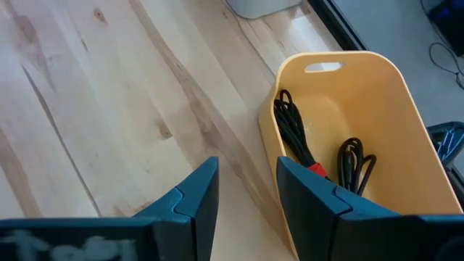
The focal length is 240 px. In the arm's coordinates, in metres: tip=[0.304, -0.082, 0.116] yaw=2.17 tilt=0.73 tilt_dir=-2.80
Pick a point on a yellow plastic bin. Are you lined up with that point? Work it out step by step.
Yellow plastic bin: pixel (353, 101)
Going straight down, the gripper lands at: (211, 191)
Offset right in the picture ≈ 0.165 m
Offset up in the picture ≈ 0.105 m
Picture right, in the arm's axes = (cos(yaw), sin(yaw)) = (cos(2.17), sin(2.17)) = (-0.564, 0.826)
Picture up, in the arm's axes = (-sin(yaw), cos(yaw)) = (-0.826, -0.564)
Move = offset right * picture right + offset up * picture up = 0.165 * (-0.564, 0.826) + 0.105 * (-0.826, -0.564) = (-0.180, 0.077) m
Goal = tip + move = (0.304, -0.082) + (-0.180, 0.077) = (0.124, -0.005) m
Distance to move = sqrt((-0.180)^2 + 0.077^2) = 0.196 m
Lined up (within 0.02 m)? 0.196 >= 0.02, so no
